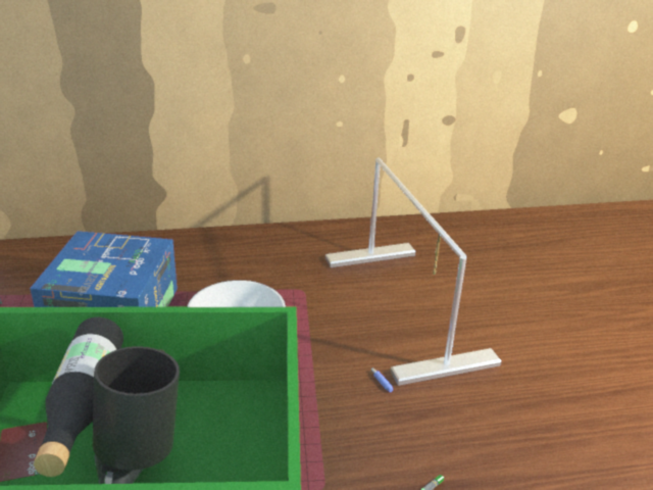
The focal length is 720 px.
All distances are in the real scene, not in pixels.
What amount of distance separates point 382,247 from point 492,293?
0.214m

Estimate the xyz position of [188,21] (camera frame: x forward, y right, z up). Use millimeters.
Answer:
(1183, -227, 366)

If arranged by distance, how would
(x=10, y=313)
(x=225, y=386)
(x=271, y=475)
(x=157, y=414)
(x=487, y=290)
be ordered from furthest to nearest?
(x=487, y=290) > (x=225, y=386) > (x=10, y=313) > (x=271, y=475) > (x=157, y=414)

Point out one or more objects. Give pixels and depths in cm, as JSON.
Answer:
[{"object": "box", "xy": [108, 273], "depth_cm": 104.8}, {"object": "card", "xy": [20, 450], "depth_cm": 87.6}, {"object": "mug", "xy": [135, 418], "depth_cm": 74.6}, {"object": "bottle", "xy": [74, 392], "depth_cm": 78.8}]

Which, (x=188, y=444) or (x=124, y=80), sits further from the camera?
(x=124, y=80)

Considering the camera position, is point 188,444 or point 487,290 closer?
point 188,444

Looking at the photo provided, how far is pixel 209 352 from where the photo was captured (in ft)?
3.182

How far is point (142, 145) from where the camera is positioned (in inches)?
50.32

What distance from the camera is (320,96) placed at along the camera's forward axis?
1292 mm

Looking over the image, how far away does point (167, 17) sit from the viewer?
3.852ft

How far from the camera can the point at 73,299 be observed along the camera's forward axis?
101.1 centimetres

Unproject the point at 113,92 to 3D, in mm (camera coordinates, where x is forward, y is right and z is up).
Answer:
(1220, -360, 258)

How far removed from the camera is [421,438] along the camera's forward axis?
0.921m

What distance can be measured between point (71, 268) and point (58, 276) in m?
0.023

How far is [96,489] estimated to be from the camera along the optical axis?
2.260 feet

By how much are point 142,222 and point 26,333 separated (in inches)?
17.67

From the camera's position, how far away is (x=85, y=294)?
3.294 ft

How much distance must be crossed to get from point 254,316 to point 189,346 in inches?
3.95
